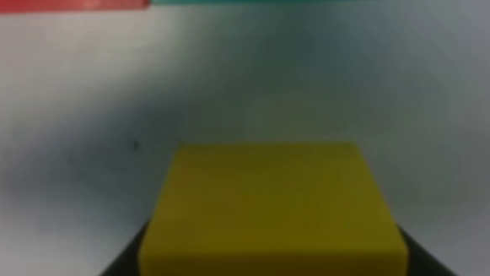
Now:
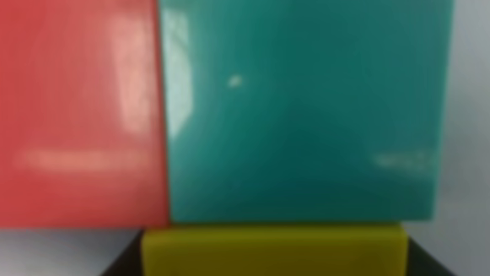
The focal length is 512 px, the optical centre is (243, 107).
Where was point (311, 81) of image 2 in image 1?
out of view
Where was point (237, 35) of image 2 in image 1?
out of view
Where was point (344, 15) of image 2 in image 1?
out of view
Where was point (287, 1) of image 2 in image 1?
out of view
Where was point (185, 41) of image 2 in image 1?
out of view
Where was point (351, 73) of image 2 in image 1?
out of view
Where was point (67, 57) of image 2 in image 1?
out of view
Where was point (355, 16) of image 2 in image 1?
out of view
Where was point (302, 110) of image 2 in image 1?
out of view
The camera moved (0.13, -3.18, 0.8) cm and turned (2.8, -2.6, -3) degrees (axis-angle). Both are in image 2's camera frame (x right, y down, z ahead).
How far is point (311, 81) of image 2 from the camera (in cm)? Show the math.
Match in image 1: out of view, so can't triangulate
Depth ≈ 8.0 cm
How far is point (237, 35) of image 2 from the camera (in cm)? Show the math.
Match in image 1: out of view, so can't triangulate
Depth ≈ 7.9 cm
